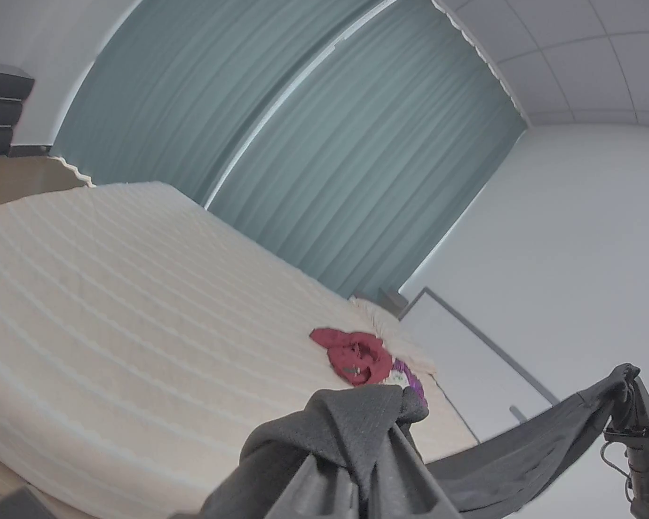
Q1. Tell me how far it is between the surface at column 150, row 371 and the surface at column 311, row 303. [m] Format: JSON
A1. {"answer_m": 0.92}

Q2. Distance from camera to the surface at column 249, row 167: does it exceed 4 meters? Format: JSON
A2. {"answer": false}

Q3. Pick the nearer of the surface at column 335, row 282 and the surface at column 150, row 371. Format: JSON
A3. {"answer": "surface at column 150, row 371"}

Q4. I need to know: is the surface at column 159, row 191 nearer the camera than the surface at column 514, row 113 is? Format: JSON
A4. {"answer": true}

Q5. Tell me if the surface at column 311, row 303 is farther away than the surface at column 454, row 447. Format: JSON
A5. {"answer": true}

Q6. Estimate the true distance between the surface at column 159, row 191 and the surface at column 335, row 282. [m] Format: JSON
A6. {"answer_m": 1.47}

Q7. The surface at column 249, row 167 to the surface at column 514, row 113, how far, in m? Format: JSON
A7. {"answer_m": 2.56}

